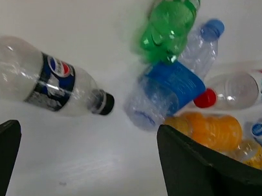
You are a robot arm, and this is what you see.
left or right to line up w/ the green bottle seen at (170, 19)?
Right, judging by the image.
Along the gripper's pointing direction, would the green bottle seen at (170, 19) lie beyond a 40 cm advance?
no
